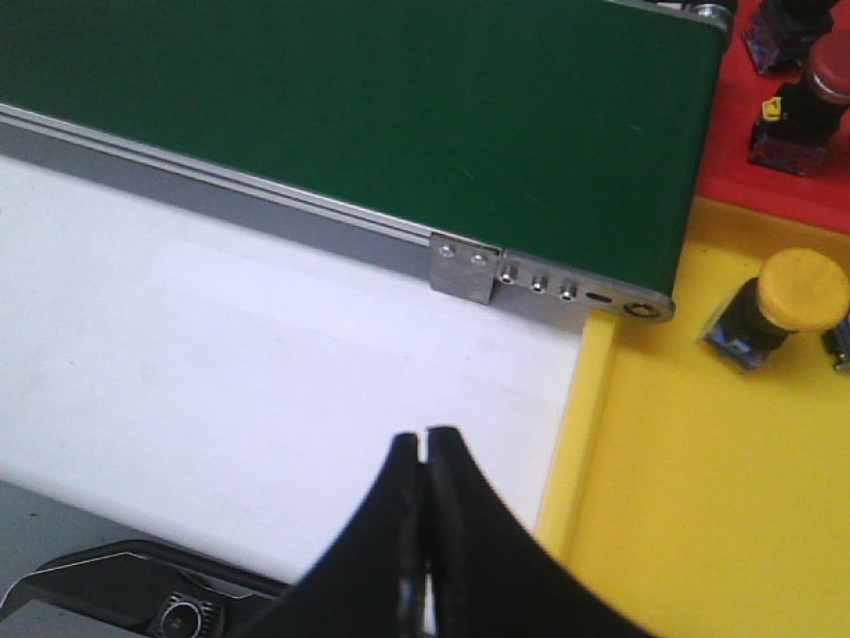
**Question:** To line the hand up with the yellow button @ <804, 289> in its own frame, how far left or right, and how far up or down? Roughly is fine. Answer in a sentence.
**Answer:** The sideways and vertical offset from the gripper's axis to the yellow button @ <804, 289> is 16 centimeters right and 2 centimeters down.

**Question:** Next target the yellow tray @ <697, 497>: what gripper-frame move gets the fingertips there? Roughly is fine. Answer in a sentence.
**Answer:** In the end effector's own frame, reaching the yellow tray @ <697, 497> takes a move of 13 centimeters right, 13 centimeters down and 17 centimeters forward.

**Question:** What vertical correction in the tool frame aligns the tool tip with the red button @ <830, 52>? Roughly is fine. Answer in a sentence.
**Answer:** Viewed through the wrist-mounted camera, the red button @ <830, 52> is displaced vertically from the gripper's boresight by 7 centimeters up.

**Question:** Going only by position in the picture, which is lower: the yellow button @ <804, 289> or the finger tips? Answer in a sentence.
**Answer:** In the picture, the finger tips appear lower than the yellow button @ <804, 289>.

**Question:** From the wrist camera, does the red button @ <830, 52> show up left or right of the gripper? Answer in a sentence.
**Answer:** In the photo, the red button @ <830, 52> is found to the right of the gripper.

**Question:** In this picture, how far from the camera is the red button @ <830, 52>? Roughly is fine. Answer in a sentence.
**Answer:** The picture puts the red button @ <830, 52> at a depth of 32 centimeters.

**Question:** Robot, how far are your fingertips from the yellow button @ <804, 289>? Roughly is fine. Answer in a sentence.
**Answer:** Distance from the claw tips to the yellow button @ <804, 289> is estimated at 23 centimeters.

